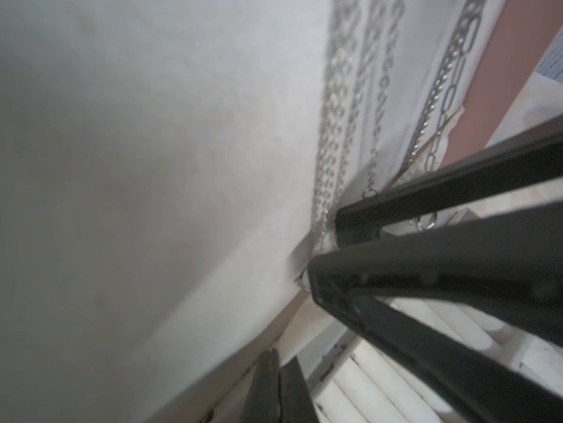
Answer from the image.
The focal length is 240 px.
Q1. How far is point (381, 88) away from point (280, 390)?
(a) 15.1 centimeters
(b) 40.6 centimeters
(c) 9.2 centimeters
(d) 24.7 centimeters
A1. (c)

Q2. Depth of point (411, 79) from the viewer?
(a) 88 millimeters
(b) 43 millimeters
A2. (a)

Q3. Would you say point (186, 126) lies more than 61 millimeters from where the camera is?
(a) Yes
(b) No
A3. (b)

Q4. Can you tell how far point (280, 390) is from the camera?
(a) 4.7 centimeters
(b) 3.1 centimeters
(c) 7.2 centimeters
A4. (c)

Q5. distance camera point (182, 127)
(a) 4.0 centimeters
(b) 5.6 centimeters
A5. (a)

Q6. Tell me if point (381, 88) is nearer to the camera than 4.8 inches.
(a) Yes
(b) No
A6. (a)

